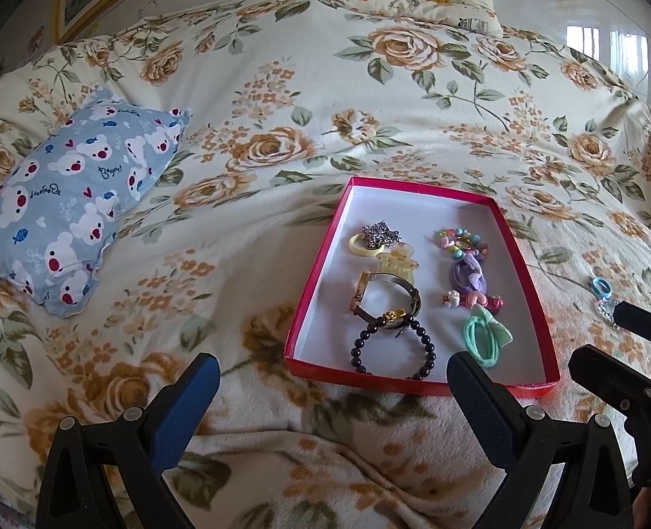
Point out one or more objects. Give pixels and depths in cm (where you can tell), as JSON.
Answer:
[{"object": "purple hair tie", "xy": [468, 275]}, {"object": "dark bead bracelet", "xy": [392, 349]}, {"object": "blue bear-print pillow", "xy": [66, 206]}, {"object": "red box lid", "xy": [520, 270], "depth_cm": 24.3}, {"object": "watch", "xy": [386, 292], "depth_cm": 25.6}, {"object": "green hair tie", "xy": [486, 336]}]

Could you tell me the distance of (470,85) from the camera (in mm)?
489

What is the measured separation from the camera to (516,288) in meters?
0.238

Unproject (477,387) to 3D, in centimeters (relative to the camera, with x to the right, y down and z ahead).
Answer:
(5.3, 4.3, 8.0)

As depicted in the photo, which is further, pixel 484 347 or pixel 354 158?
pixel 354 158

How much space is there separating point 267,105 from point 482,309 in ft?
1.849

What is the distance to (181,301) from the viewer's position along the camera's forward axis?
0.291 m

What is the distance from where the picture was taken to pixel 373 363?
0.201 meters

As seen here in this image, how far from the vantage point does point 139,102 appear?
525 millimetres

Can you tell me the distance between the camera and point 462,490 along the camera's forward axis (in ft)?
0.405

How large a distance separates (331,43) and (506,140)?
46.5cm

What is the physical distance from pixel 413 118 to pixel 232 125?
0.399 meters

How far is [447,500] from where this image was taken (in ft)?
0.400

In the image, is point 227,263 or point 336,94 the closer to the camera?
point 227,263

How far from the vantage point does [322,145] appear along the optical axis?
54.2 cm

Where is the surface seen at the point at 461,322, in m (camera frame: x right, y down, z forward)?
(0.121, 0.051, 0.223)

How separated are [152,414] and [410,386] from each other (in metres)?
0.157

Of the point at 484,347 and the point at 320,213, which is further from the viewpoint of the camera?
the point at 320,213
